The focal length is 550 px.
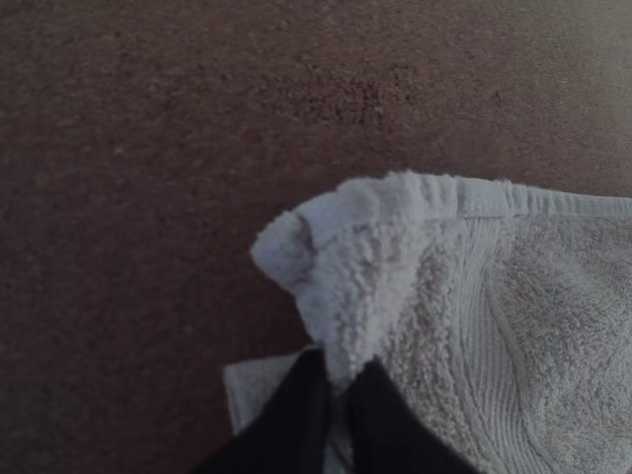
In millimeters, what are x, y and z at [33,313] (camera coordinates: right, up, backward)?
(-59, -13, -88)

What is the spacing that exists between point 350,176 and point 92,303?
7.0 cm

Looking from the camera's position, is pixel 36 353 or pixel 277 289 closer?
pixel 36 353

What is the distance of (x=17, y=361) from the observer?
0.276 feet

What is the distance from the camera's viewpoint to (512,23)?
7.49 inches

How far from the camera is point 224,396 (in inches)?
4.28

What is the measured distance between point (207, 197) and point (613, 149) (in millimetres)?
203

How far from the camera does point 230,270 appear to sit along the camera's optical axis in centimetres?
11.3

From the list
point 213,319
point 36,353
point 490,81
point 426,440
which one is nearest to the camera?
point 426,440

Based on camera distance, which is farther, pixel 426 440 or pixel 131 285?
pixel 131 285

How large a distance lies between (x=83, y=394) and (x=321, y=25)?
0.108m

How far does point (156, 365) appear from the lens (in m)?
0.101

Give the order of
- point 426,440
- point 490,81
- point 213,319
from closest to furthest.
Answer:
1. point 426,440
2. point 213,319
3. point 490,81

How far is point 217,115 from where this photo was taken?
0.378ft

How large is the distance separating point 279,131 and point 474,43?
8.9cm

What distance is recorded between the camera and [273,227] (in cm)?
11.5

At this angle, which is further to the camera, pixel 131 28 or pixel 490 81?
pixel 490 81

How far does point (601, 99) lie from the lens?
0.231 metres

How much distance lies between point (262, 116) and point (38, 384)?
0.256 feet

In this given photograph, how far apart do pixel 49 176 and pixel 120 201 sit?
0.017m

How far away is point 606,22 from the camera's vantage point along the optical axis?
0.260m

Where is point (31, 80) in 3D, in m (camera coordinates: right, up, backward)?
(-0.064, 0.035, -0.090)

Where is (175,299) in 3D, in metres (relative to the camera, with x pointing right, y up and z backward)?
(-0.033, -0.011, -0.105)
